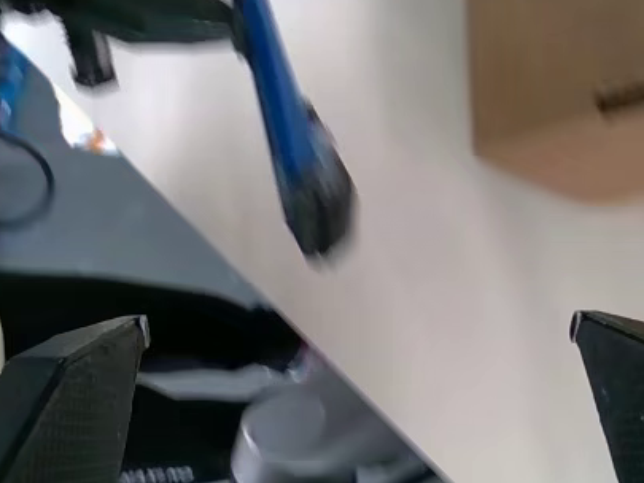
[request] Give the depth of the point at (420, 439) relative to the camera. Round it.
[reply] approximately 22 cm
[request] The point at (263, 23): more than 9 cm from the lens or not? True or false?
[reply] true
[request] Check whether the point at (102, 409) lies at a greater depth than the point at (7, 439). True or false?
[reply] true
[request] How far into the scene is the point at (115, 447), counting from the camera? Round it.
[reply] approximately 9 cm
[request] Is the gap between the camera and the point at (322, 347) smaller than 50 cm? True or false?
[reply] true
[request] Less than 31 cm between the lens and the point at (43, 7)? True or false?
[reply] true
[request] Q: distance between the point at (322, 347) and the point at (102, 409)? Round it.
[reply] approximately 18 cm
